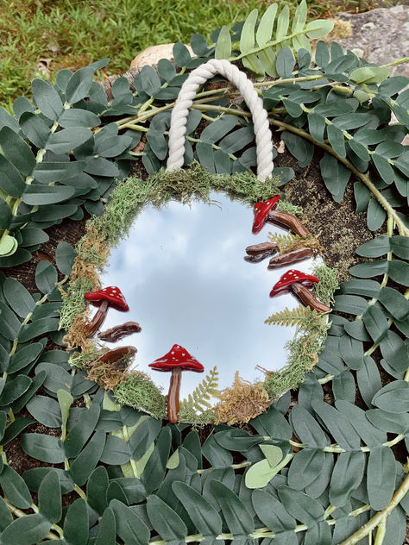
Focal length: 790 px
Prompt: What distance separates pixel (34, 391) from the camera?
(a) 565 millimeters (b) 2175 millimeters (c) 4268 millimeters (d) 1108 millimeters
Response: a

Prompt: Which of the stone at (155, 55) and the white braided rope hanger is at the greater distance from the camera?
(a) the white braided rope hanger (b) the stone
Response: b

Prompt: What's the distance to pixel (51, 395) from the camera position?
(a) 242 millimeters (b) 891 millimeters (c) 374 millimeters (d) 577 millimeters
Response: d

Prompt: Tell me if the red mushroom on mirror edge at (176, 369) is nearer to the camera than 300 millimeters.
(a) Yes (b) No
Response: b

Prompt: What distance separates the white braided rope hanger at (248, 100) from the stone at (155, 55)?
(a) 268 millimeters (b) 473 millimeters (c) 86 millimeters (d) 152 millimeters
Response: a

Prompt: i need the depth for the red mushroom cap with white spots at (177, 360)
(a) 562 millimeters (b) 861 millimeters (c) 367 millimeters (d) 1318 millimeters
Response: a

